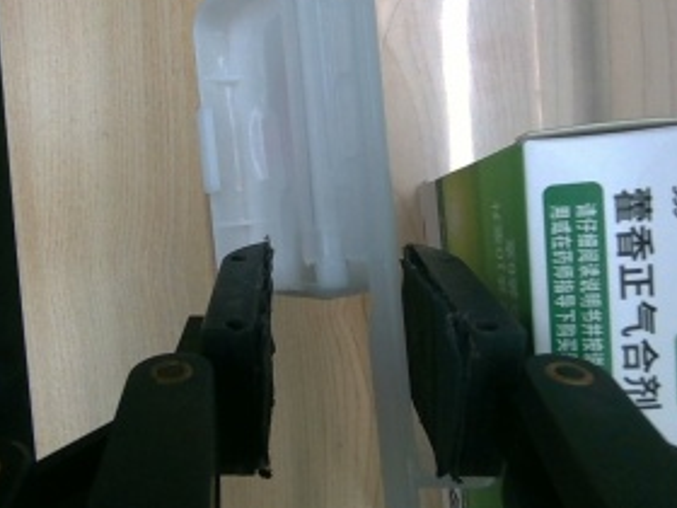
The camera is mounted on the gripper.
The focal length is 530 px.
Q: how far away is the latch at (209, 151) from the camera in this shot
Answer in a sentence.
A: That's 4.9 inches.
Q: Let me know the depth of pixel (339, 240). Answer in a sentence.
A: I'd estimate 3.2 inches.
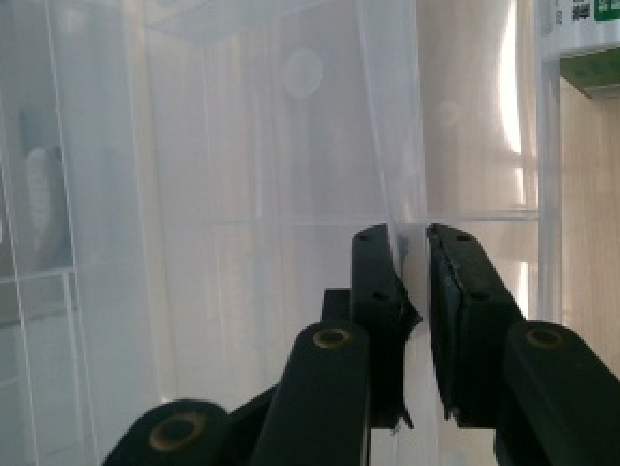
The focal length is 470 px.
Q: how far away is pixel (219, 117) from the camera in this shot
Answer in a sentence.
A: That's 9.2 inches.
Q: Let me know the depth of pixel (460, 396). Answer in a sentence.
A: I'd estimate 3.1 inches.
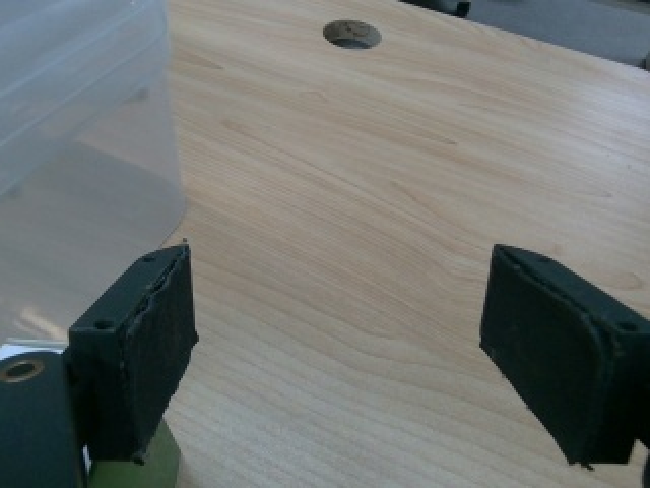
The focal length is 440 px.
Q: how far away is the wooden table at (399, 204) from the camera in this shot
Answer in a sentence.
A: That's 10.2 inches.
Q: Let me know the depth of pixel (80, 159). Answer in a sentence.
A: I'd estimate 6.1 inches.
